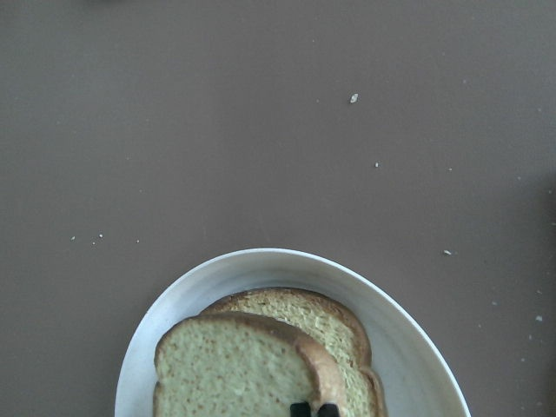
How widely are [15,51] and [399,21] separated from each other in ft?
1.12

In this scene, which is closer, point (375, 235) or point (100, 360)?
point (375, 235)

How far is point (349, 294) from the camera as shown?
0.696ft

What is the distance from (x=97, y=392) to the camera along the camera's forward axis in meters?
0.29

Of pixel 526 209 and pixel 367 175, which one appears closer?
pixel 526 209

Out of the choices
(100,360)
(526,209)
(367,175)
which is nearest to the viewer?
(526,209)

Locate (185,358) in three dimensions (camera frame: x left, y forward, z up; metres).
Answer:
(0.044, 0.190, -0.071)

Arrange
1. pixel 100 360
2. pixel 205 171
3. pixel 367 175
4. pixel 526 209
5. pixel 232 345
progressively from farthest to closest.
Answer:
pixel 100 360
pixel 205 171
pixel 367 175
pixel 526 209
pixel 232 345

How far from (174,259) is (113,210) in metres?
0.07

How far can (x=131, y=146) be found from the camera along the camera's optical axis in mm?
300

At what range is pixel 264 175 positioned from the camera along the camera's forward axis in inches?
10.01

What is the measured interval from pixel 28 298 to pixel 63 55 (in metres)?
0.20

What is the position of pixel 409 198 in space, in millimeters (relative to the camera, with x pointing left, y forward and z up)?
(-71, 219, 5)

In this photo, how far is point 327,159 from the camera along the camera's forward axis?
23.9cm

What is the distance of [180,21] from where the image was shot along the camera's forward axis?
0.961 feet

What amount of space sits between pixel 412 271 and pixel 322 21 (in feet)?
0.52

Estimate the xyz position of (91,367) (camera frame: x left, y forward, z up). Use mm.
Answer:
(138, 294, -117)

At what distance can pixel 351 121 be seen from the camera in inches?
9.28

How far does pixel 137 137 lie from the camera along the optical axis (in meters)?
0.30

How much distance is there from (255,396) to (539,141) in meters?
0.18

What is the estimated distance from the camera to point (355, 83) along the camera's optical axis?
23.7 cm

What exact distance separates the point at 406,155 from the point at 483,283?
3.04 inches

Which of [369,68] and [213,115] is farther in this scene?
[213,115]
